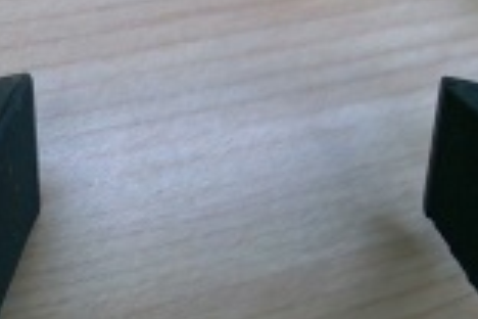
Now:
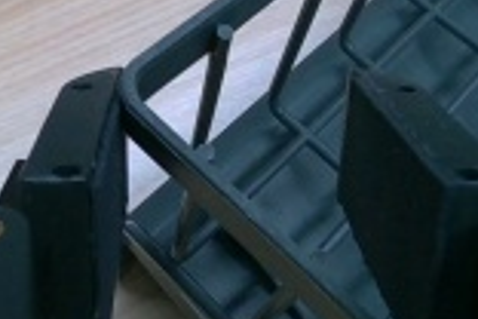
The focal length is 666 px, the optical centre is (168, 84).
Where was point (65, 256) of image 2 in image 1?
on the gripper
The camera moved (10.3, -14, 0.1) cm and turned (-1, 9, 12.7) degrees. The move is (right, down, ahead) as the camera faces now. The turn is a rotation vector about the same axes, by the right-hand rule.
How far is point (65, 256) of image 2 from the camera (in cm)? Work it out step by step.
In image 1: it moves with the camera, so can't triangulate
Depth by eye ~ 7.4 cm
